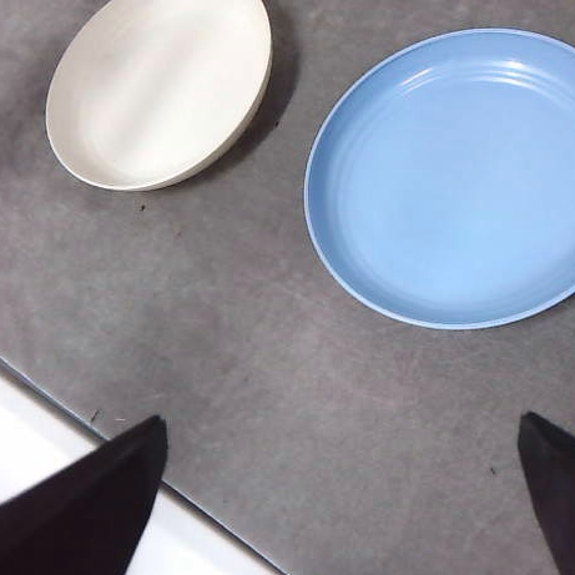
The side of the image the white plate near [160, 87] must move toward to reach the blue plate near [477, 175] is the right.
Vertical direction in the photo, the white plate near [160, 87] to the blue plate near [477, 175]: down.
